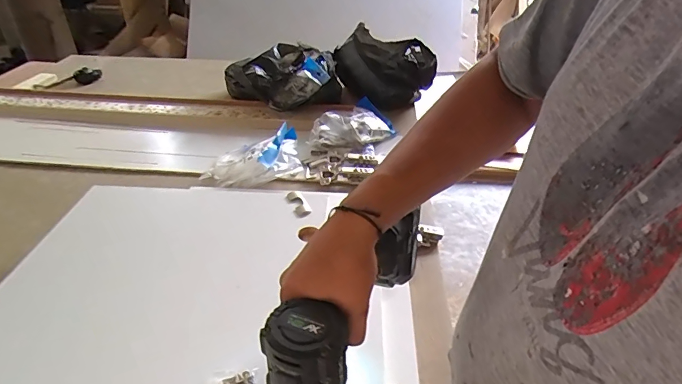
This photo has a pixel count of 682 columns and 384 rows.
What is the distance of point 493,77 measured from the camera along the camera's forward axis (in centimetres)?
38.7

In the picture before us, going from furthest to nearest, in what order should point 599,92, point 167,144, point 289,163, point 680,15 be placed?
point 167,144, point 289,163, point 599,92, point 680,15

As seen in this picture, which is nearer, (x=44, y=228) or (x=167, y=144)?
(x=44, y=228)

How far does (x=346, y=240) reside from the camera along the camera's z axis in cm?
34.4

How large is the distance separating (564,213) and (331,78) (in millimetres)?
901

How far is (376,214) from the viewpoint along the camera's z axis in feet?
1.145

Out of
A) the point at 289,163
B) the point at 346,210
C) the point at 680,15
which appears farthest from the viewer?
the point at 289,163

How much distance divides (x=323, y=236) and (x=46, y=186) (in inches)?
29.93

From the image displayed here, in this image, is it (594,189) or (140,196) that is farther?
(140,196)

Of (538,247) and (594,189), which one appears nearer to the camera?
(594,189)

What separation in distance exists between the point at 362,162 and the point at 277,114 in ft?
1.009

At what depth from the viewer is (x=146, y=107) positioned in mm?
1093

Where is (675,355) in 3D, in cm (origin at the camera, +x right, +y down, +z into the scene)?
(11.7, 5.7, 14.6)

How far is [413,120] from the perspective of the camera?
1188 mm

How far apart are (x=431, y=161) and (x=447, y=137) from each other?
0.092 ft

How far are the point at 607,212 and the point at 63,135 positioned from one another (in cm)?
113.7

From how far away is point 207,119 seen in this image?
1.088m

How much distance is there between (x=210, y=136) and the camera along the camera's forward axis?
1036 millimetres

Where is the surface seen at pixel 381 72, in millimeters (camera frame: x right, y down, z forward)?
(112, -331, 1151)

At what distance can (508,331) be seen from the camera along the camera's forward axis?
258mm

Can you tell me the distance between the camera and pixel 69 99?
1.139 meters

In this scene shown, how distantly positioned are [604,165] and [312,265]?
0.725 ft

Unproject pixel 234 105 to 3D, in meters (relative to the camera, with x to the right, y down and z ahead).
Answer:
(-0.285, -0.232, 1.112)
